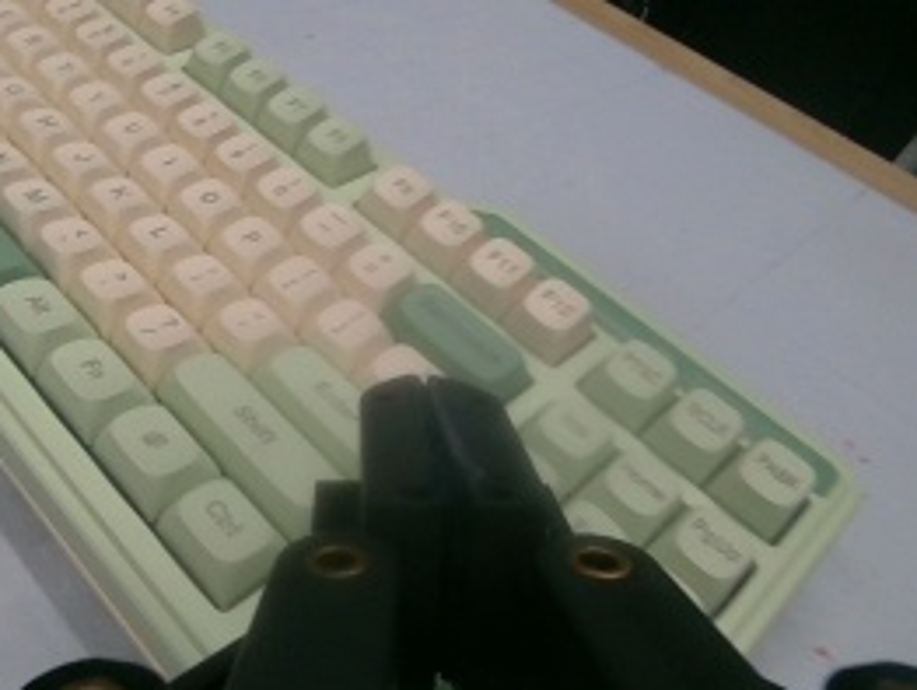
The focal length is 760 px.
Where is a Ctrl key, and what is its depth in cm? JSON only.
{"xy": [218, 534], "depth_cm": 14.5}
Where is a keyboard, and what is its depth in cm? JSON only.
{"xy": [148, 250], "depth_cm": 19.0}
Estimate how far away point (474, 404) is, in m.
0.095
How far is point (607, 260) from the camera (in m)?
0.280
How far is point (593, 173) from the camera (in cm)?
31.9
